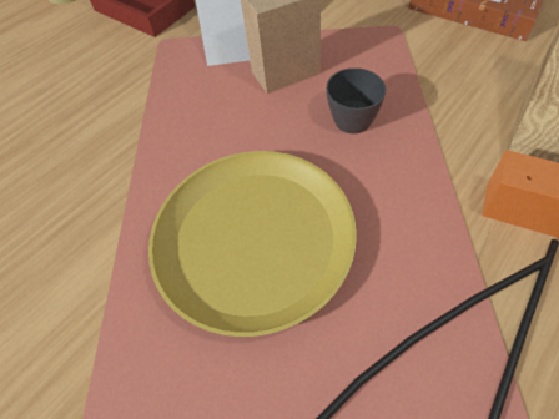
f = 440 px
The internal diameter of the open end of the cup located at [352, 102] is 5.0 centimeters.
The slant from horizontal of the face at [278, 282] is 0°.
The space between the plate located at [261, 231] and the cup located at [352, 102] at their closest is 5.1 centimeters.
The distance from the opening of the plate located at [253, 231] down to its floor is 1.2 centimeters.
